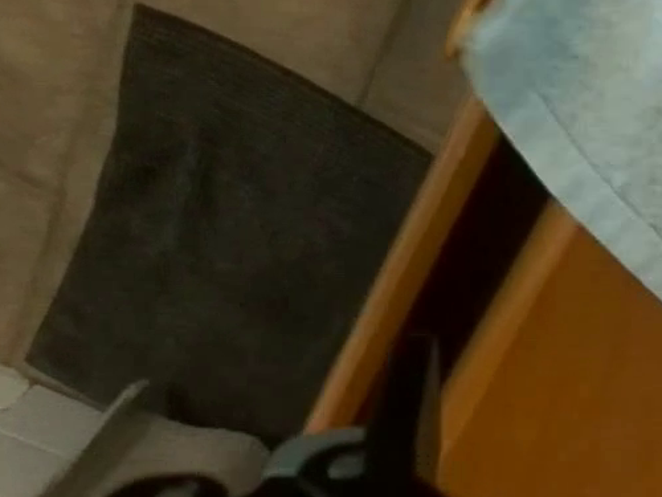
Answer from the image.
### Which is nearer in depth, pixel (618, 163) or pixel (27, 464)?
Pixel (618, 163).

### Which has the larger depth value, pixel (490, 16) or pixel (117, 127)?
Pixel (117, 127).

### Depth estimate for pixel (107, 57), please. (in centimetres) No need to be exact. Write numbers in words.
One hundred thirty-two centimetres.

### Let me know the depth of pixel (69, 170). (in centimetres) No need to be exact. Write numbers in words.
One hundred forty-two centimetres.

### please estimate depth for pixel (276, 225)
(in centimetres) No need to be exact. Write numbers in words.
One hundred thirty-four centimetres.

